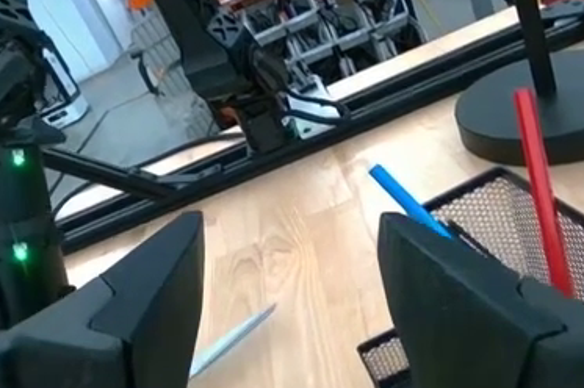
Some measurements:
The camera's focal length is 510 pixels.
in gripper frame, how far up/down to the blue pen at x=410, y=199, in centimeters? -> 5.1 down
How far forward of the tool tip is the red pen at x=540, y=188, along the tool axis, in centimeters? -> 9.6
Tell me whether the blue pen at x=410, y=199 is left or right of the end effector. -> right
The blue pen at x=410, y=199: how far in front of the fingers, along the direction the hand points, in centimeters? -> 11.6
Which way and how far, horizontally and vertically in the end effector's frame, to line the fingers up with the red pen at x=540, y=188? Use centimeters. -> 11.6 right, 3.6 down
